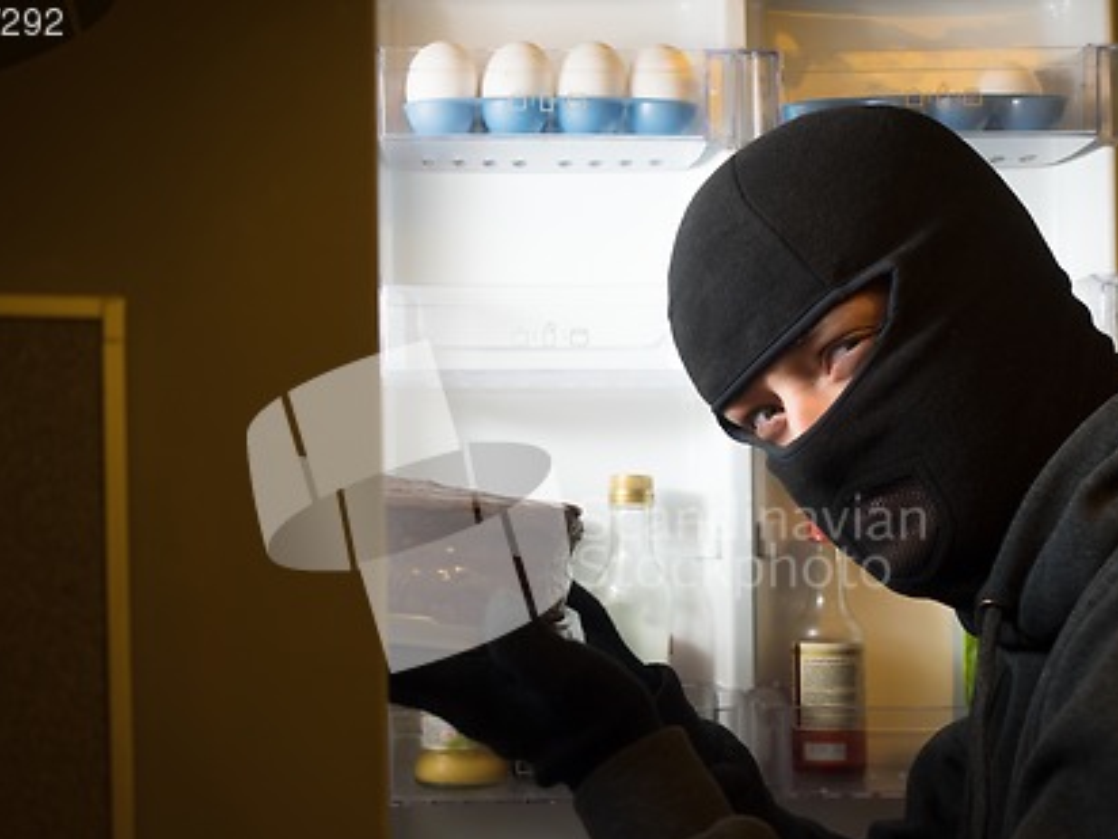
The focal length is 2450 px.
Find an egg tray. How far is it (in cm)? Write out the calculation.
Position in the image: (544, 123)
Edge pixels: (381, 120), (706, 123)
Size in the image = √((706 - 381)² + (123 - 120)²) = 325 px
True size ≈ 24.0 cm
Depth = focal length × true size / size in the image = 2450 × 24.0 / 325 = 180.9 cm
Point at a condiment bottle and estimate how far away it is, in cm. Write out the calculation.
Position in the image: (826, 669)
Edge pixels: (812, 522), (831, 772)
Size in the image = √((831 - 812)² + (772 - 522)²) = 251 px
True size ≈ 19.1 cm
Depth = focal length × true size / size in the image = 2450 × 19.1 / 251 = 186.4 cm
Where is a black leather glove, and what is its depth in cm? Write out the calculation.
Position in the image: (535, 701)
Edge pixels: (392, 677), (658, 720)
Size in the image = √((658 - 392)² + (720 - 677)²) = 269 px
True size ≈ 15.6 cm
Depth = focal length × true size / size in the image = 2450 × 15.6 / 269 = 142.1 cm
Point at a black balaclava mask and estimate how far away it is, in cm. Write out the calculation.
Position in the image: (934, 340)
Edge pixels: (777, 128), (1005, 530)
Size in the image = √((1005 - 777)² + (530 - 128)²) = 462 px
True size ≈ 27.1 cm
Depth = focal length × true size / size in the image = 2450 × 27.1 / 462 = 143.7 cm
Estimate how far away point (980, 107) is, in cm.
181.8
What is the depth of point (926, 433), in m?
1.41
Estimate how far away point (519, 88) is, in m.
1.79
